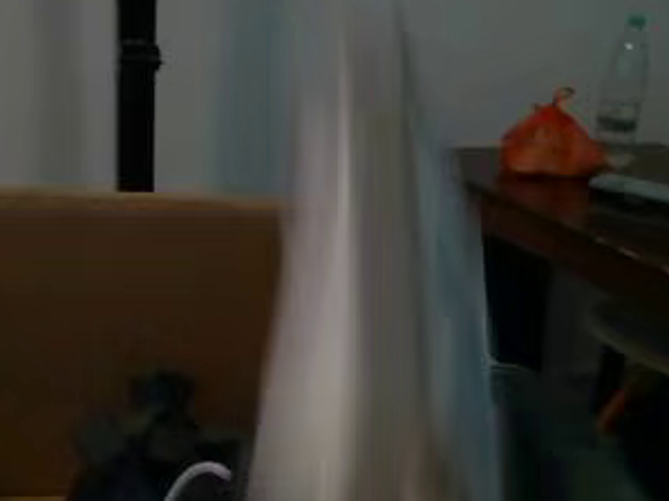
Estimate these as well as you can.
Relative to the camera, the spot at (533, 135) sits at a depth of 1.4 m.
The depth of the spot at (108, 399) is 0.4 m.
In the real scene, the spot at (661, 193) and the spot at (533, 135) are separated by 0.2 m, point to point.
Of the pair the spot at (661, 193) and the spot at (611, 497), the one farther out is the spot at (661, 193).
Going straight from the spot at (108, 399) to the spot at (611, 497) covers 0.4 m.
